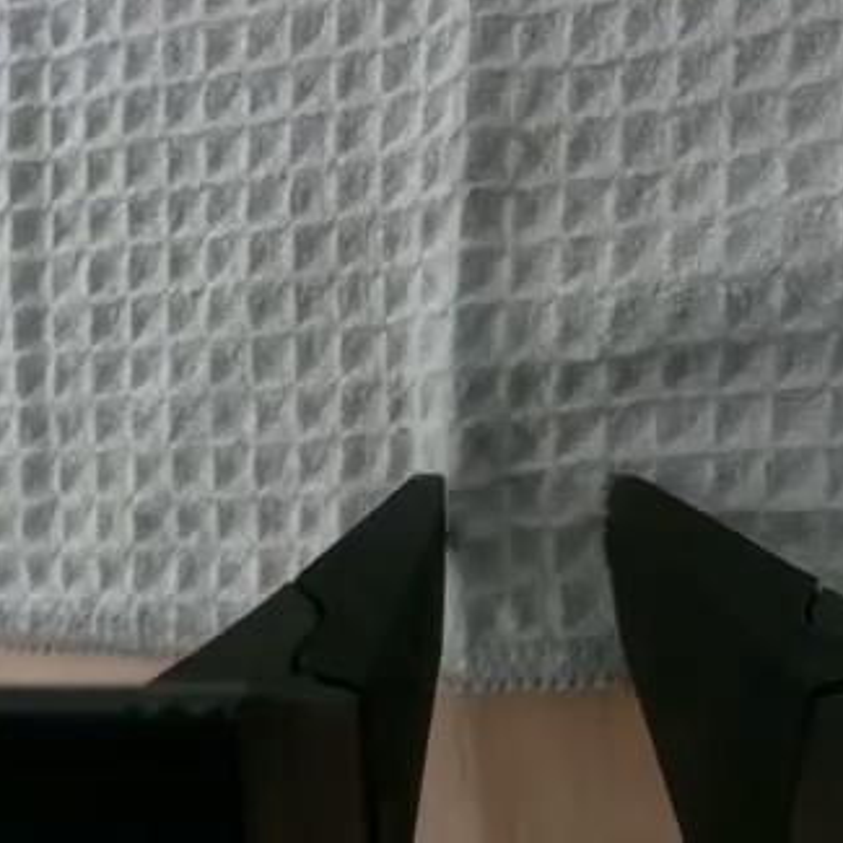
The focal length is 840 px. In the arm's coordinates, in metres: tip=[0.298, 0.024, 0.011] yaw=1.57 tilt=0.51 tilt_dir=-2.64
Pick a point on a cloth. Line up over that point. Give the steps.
Cloth: pixel (169, 221)
Where the gripper would land: (536, 528)
Offset right in the picture ≈ -0.053 m
Offset up in the picture ≈ 0.044 m
Picture right, in the arm's axes = (cos(yaw), sin(yaw)) = (cos(1.57), sin(1.57)) = (0.001, 1.000)
Picture up, in the arm's axes = (-sin(yaw), cos(yaw)) = (-1.000, 0.001)
Move = offset right × picture right + offset up × picture up = -0.053 × (0.001, 1.000) + 0.044 × (-1.000, 0.001) = (-0.044, -0.053) m
New position = tip + move = (0.298, 0.024) + (-0.044, -0.053) = (0.254, -0.029) m
Distance to move = √((-0.044)² + (-0.053)²) = 0.069 m
Lined up to begin with (within 0.02 m)? 0.069 ≥ 0.02, so no
